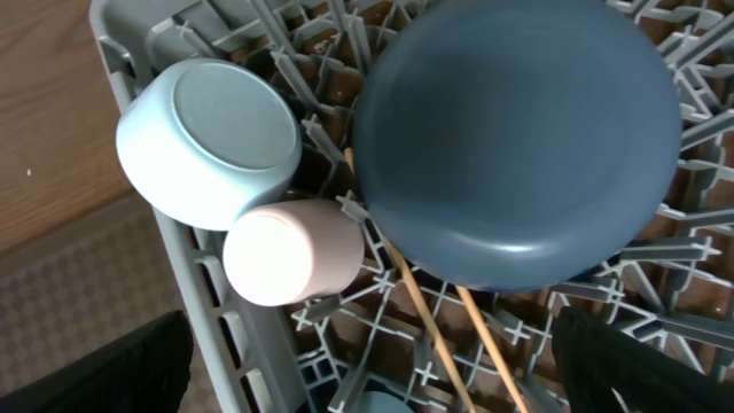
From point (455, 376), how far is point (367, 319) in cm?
7.3

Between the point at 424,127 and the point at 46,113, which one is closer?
the point at 424,127

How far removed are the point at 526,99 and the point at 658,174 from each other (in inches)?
3.02

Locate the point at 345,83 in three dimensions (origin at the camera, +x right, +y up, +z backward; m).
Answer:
(-0.015, 0.104, -0.319)

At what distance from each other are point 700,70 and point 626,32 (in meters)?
0.132

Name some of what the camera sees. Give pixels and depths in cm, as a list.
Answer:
- blue plate (516, 138): 19.9 cm

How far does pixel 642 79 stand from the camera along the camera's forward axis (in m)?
0.191

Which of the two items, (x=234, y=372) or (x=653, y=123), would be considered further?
(x=234, y=372)

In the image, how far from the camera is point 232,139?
225mm

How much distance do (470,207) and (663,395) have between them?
0.471 feet

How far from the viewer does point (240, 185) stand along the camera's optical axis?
0.219 metres

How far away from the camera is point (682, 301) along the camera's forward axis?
0.260 m

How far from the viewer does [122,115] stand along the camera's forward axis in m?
0.231

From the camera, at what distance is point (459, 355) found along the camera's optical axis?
0.869 ft

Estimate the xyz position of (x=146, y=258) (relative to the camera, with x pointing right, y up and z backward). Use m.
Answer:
(-0.194, -0.048, -0.331)

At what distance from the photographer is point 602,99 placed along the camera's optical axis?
19.2 cm

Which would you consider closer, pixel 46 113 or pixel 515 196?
pixel 515 196

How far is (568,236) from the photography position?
7.51 inches
